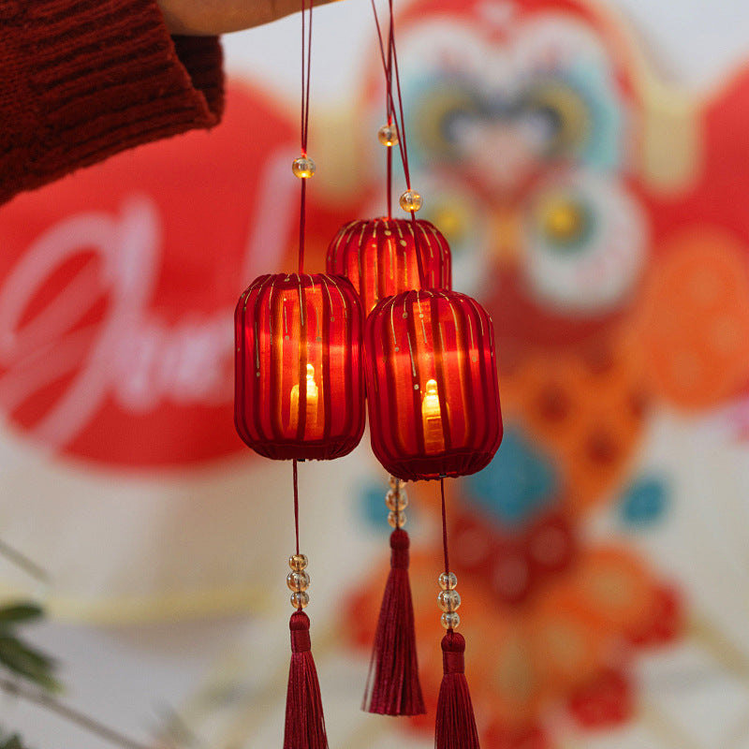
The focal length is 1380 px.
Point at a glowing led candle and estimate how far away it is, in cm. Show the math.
Pixel: (432, 418)
Edges: (430, 379), (434, 451)
Span in pixels = sqrt((434 - 430)^2 + (451 - 379)^2) = 72 px
True span ≈ 3.4 cm
Distance = focal length * true span / span in pixels = 1380 * 3.4 / 72 = 65.2 cm
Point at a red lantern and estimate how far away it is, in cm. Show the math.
Pixel: (432, 385)
Edges: (424, 291), (439, 477)
Span in pixels = sqrt((439 - 424)^2 + (477 - 291)^2) = 187 px
True span ≈ 9.0 cm
Distance = focal length * true span / span in pixels = 1380 * 9.0 / 187 = 66.4 cm
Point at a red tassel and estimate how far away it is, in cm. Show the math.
Pixel: (395, 644)
Edges: (393, 713), (399, 528)
Span in pixels = sqrt((399 - 393)^2 + (713 - 528)^2) = 185 px
True span ≈ 10.4 cm
Distance = focal length * true span / span in pixels = 1380 * 10.4 / 185 = 77.6 cm
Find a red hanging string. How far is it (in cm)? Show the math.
Pixel: (445, 531)
Edges: (441, 477), (450, 630)
Span in pixels = sqrt((450 - 441)^2 + (630 - 477)^2) = 153 px
True span ≈ 7.6 cm
Distance = focal length * true span / span in pixels = 1380 * 7.6 / 153 = 68.5 cm
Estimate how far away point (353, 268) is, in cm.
75.2
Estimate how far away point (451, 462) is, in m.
0.662
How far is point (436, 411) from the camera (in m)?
0.658
